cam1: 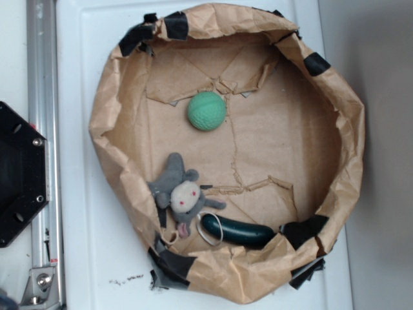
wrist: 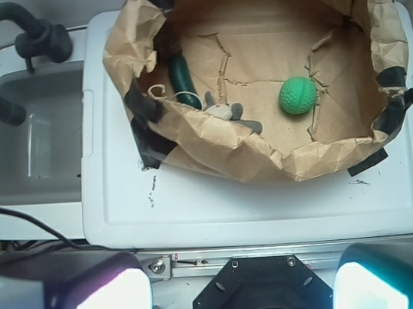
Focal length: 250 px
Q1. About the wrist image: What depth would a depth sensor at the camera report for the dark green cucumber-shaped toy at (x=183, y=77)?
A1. 294 mm

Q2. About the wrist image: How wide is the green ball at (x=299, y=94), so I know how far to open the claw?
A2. 40 mm

